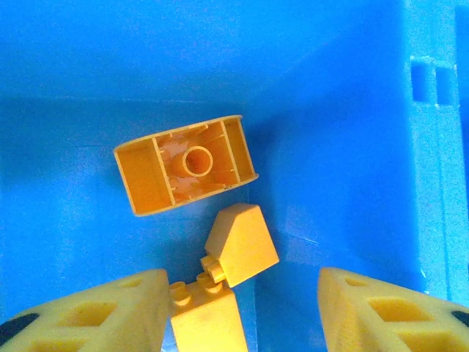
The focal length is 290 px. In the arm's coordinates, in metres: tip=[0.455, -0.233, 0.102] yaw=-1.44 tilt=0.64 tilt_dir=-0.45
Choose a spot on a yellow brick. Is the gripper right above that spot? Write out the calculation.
Yellow brick: pixel (206, 320)
Going straight down, the gripper lands at: (192, 248)
Gap right in the image ≈ 0.000 m
Gap up in the image ≈ -0.029 m
Image right, in the arm's axes = (cos(yaw), sin(yaw)) = (cos(-1.44), sin(-1.44)) = (0.130, -0.991)
Image up, in the arm's axes = (-sin(yaw), cos(yaw)) = (0.991, 0.130)
Move = gap right · image right + gap up · image up = 0.000 · (0.130, -0.991) + (-0.029) · (0.991, 0.130) = (-0.029, -0.004) m
New position = tip + move = (0.455, -0.233) + (-0.029, -0.004) = (0.426, -0.237) m
Distance to move = √((-0.029)² + (-0.004)²) = 0.029 m
Lined up (within 0.02 m)? 0.029 ≥ 0.02, so no
